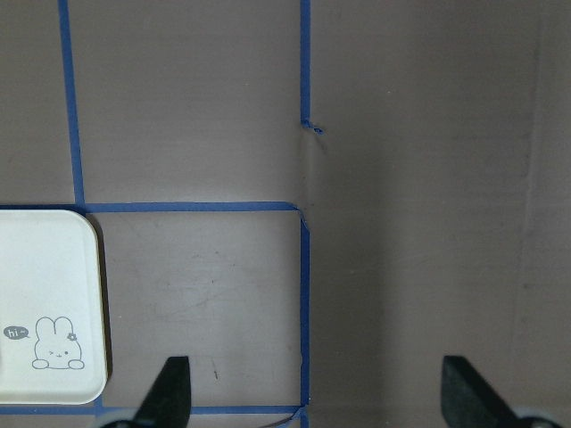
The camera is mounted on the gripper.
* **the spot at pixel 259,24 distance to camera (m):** 0.41
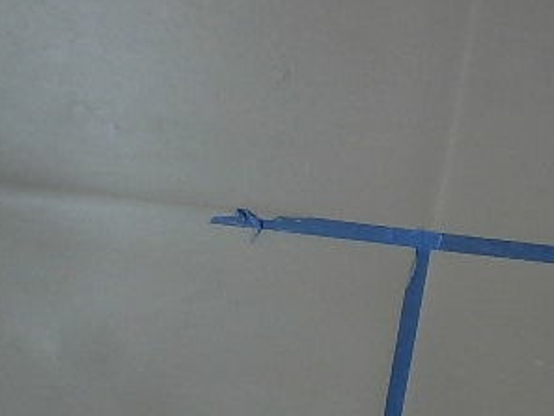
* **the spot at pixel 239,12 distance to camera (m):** 0.42
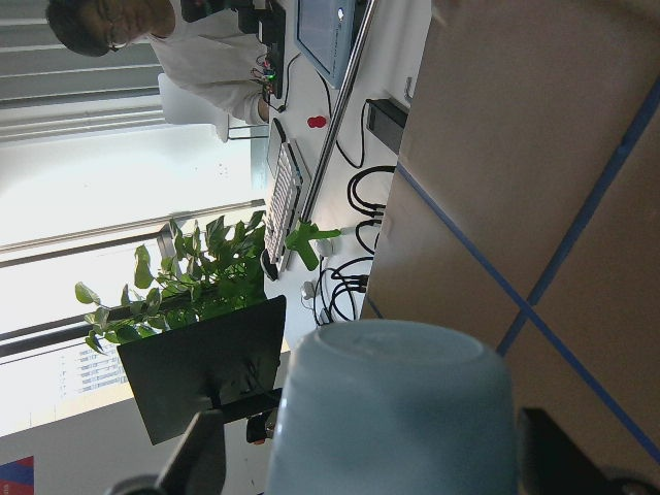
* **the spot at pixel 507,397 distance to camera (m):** 0.12
